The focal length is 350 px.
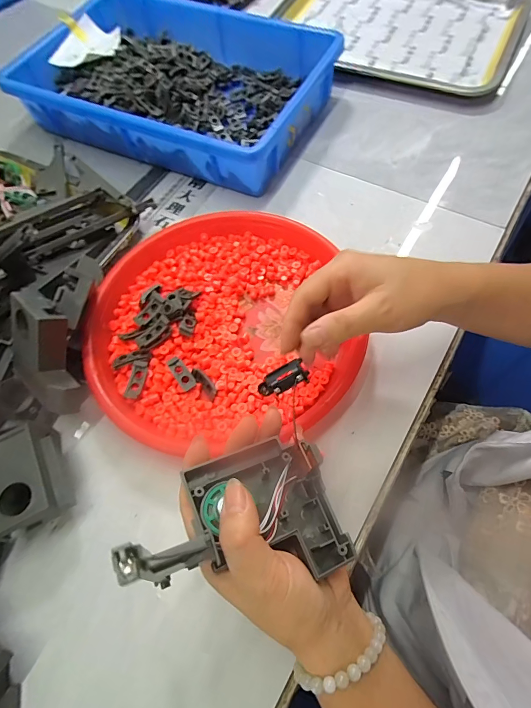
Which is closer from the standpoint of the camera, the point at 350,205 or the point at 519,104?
the point at 350,205

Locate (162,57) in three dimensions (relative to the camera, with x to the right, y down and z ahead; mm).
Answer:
(-133, -393, 552)

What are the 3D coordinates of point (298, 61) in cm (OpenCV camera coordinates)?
(5.2, -39.2, 53.6)

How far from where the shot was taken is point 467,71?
0.522m

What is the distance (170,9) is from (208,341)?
507 mm

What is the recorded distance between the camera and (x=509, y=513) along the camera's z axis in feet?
0.836

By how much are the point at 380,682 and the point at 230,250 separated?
0.382 metres

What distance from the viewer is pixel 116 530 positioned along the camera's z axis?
28.4 cm

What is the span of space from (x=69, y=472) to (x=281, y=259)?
285 mm

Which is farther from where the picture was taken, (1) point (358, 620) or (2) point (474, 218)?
(2) point (474, 218)

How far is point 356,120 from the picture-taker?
50.2cm

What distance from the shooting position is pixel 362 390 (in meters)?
0.317

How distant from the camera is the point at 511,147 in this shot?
446 mm

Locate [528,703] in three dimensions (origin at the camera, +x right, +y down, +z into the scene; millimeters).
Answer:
(133, 177, 144)

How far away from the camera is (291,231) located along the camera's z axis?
382 millimetres

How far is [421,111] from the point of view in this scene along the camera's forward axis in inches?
19.69

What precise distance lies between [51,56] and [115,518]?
0.607 m

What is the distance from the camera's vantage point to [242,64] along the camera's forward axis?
576mm

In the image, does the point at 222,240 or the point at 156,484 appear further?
the point at 222,240

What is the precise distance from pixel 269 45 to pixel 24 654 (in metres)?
0.718

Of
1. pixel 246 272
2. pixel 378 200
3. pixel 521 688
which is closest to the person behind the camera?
pixel 521 688

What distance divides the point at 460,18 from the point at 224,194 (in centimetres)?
48.8

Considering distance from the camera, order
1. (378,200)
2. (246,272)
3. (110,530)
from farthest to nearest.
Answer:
1. (378,200)
2. (246,272)
3. (110,530)
